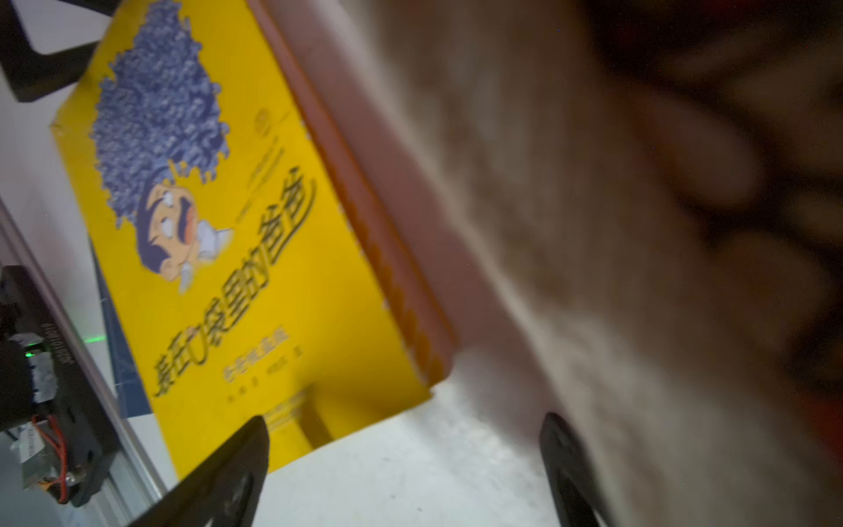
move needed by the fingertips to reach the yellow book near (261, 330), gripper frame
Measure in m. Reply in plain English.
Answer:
About 0.061 metres to the left, 0.010 metres up and 0.035 metres forward.
